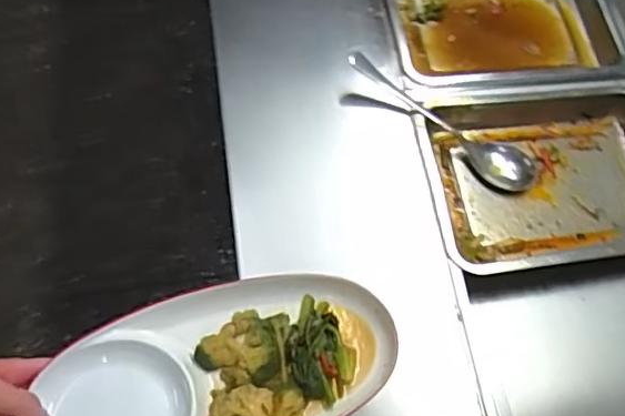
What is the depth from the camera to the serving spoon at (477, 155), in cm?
87.8
